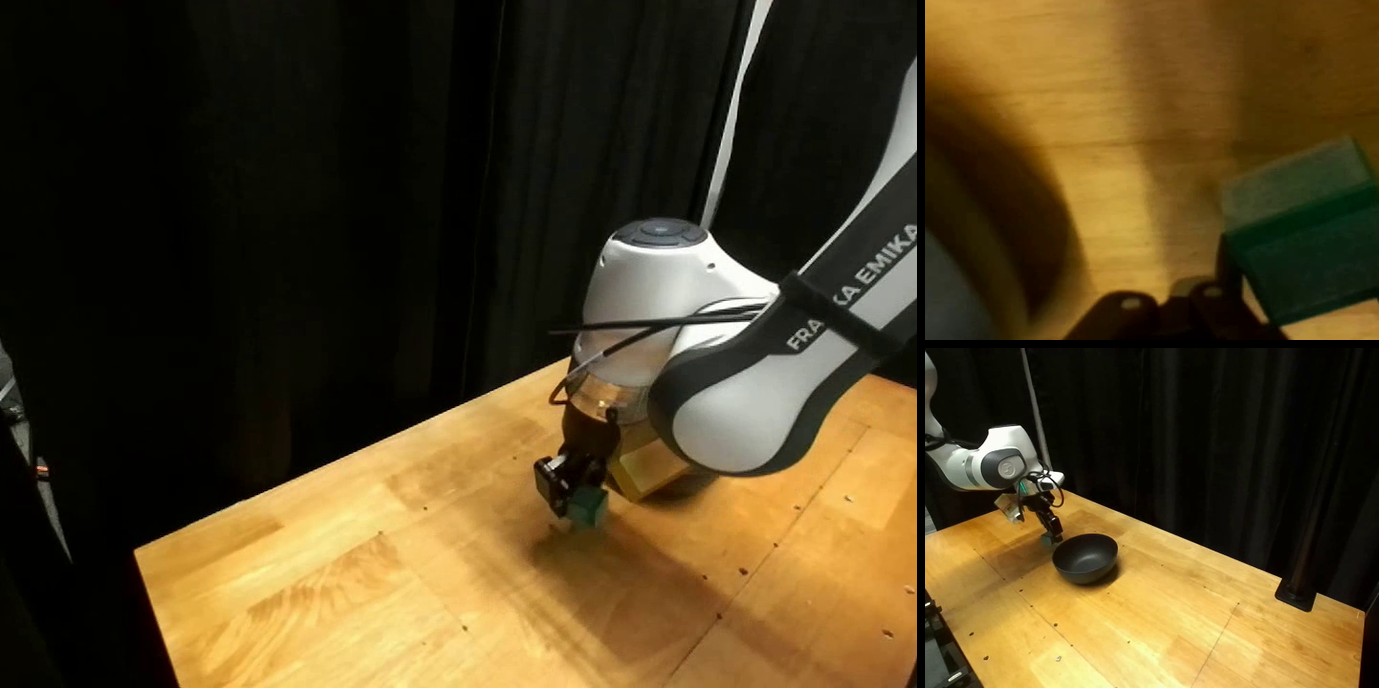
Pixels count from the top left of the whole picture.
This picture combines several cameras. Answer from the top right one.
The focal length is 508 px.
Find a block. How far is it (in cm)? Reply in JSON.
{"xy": [1315, 227], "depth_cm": 13.0}
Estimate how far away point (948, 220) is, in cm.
14.2
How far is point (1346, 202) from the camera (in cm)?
12.6
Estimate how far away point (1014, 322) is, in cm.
17.5
